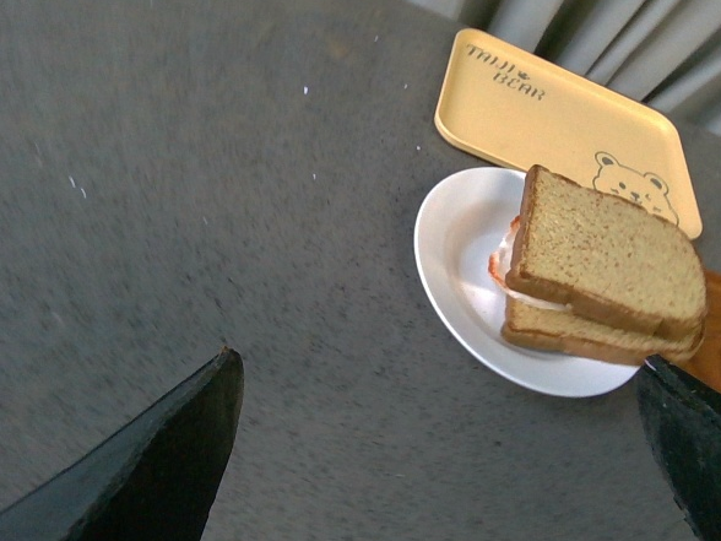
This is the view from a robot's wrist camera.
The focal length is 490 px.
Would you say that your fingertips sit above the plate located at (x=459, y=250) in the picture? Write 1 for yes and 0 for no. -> 0
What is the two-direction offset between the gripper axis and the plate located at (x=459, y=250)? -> right: 4.4 cm / down: 11.3 cm
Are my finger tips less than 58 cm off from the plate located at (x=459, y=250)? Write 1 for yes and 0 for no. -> 1
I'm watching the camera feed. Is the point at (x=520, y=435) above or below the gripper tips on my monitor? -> below
